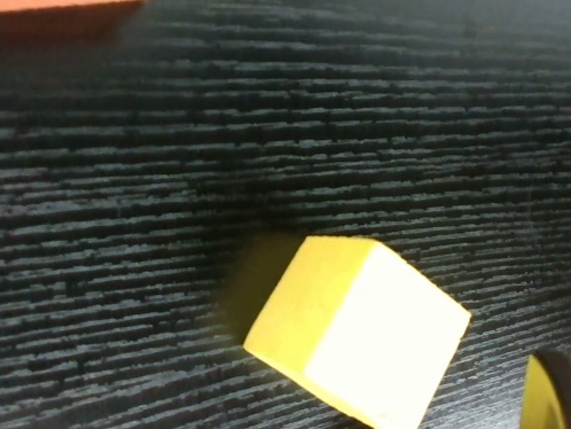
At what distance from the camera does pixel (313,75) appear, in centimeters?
20.3

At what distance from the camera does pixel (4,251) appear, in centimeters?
16.4

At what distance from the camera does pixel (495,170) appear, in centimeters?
23.2

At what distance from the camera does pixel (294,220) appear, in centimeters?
19.8

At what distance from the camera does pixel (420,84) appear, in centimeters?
22.0

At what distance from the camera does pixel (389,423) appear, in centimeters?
16.3

